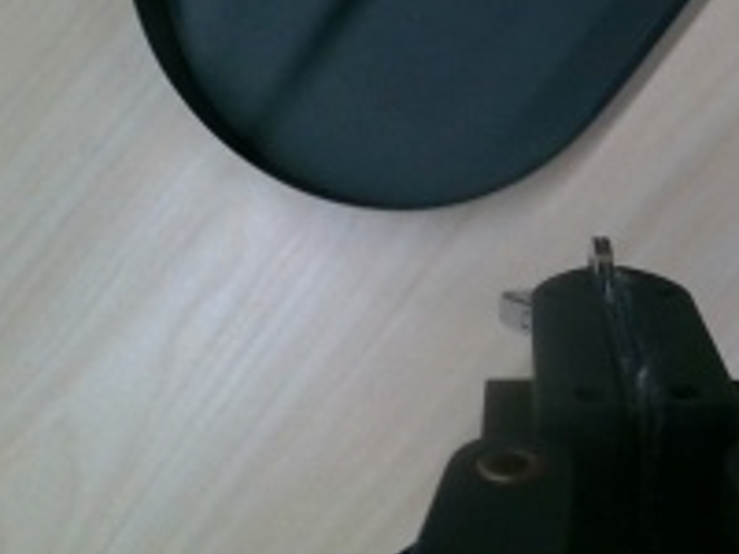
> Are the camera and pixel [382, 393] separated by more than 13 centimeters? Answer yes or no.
Yes.
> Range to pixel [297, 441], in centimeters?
About 28 centimeters.
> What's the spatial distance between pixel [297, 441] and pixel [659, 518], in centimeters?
It comes to 21 centimeters.
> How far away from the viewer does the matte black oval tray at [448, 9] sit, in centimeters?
I'd say 26 centimeters.
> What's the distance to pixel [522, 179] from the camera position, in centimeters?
26 centimeters, roughly.
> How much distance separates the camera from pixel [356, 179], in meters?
That's 0.27 meters.
